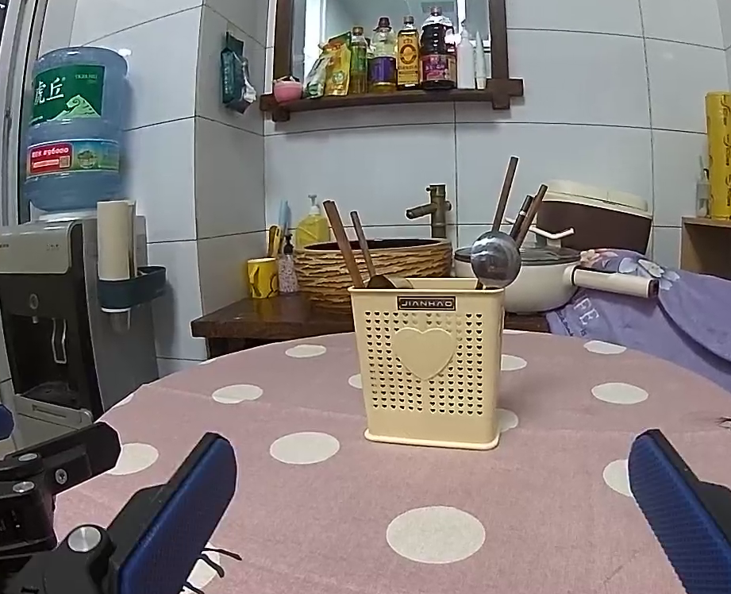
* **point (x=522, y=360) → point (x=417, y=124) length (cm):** 90
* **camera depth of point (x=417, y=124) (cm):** 136
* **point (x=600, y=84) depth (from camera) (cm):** 122
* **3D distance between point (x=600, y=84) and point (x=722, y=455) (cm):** 122
